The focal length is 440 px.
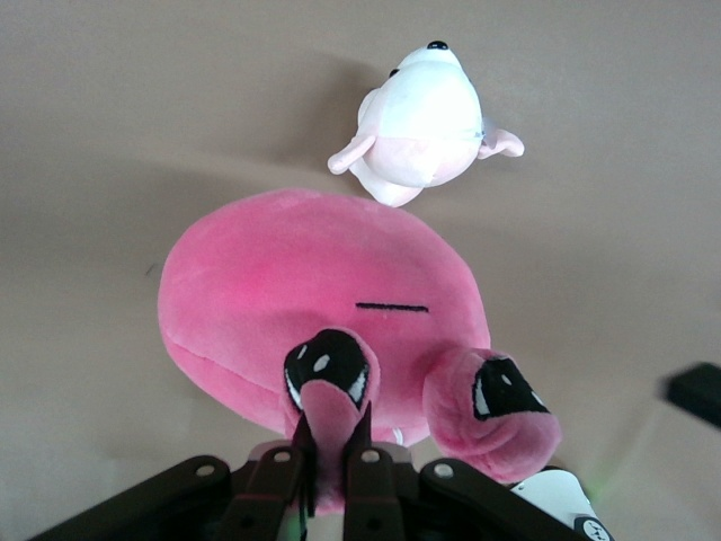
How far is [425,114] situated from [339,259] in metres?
0.168

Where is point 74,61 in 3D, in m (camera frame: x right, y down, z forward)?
(-0.270, -0.200, 0.404)

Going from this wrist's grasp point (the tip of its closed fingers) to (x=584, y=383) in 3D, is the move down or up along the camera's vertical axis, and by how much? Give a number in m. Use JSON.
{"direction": "down", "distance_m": 0.103}

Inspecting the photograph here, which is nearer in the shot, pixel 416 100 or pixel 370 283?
pixel 370 283

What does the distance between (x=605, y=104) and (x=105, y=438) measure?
2.441 ft

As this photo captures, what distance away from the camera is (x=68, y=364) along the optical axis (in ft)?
1.682

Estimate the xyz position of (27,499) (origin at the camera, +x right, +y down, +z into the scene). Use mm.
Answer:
(-444, 296, 574)

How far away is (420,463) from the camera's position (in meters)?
0.525

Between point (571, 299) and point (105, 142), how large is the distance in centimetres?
59.5

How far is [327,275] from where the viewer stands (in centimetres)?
19.8

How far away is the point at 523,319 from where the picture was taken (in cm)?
59.9

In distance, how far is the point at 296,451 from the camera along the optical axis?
0.399 feet

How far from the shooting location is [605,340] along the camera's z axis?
2.095ft

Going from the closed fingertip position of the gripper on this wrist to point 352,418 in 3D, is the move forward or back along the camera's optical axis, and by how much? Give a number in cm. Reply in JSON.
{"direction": "back", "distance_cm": 2.6}

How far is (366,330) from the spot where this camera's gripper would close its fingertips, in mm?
48

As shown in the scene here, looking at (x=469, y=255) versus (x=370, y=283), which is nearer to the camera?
(x=370, y=283)

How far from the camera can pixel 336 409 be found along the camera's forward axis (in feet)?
0.454

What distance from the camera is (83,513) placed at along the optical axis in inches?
3.73

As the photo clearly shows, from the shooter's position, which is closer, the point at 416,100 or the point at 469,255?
the point at 416,100

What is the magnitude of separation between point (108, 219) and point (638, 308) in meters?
0.698

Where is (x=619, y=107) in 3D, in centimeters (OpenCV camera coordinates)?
(30.1, -19.8, 51.2)

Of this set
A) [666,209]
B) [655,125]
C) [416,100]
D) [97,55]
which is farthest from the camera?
[666,209]

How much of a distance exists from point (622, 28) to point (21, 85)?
0.616m

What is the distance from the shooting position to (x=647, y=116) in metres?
0.522

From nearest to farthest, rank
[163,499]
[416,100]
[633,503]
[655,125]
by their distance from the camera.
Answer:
[163,499], [416,100], [655,125], [633,503]

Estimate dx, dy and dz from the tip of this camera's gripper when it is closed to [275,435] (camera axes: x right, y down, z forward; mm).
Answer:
(-112, 159, 438)

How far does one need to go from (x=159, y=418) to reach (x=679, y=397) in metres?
0.557
